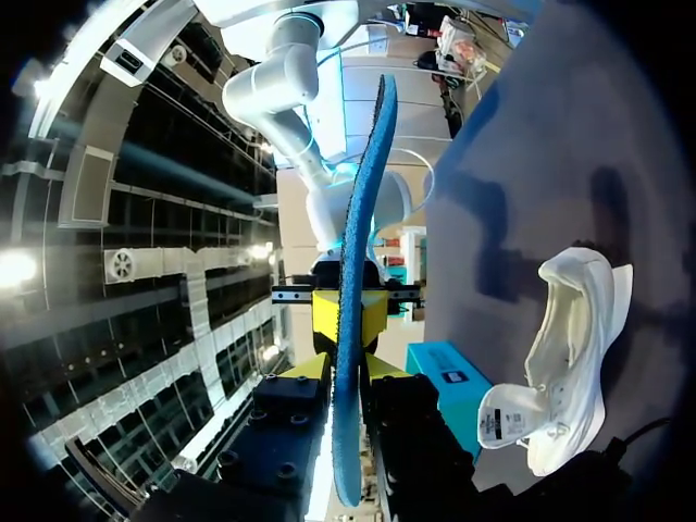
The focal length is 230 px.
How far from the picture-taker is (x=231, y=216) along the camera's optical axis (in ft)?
18.116

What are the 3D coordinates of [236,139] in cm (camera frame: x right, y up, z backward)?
(-298.7, 346.6, -507.6)

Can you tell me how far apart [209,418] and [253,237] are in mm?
5243

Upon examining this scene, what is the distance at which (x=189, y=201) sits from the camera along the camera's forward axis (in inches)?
160.87

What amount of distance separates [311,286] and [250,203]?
655.4cm

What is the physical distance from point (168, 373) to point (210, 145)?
5.086 m

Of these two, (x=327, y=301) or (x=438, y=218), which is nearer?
(x=327, y=301)

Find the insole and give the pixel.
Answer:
[350,273]

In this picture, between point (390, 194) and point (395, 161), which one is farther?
point (395, 161)

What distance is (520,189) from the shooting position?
0.306 m

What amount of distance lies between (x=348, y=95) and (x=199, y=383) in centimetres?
595.4

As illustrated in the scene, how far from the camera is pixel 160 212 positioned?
335.2 cm

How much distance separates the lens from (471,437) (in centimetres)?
33.3

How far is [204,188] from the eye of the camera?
14.500ft

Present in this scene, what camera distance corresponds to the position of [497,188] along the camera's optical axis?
0.383 metres

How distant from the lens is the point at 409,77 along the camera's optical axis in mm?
1903

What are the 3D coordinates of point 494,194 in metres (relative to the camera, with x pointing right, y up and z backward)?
(0.316, 0.155, -0.399)

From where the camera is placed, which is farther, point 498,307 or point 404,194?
point 498,307
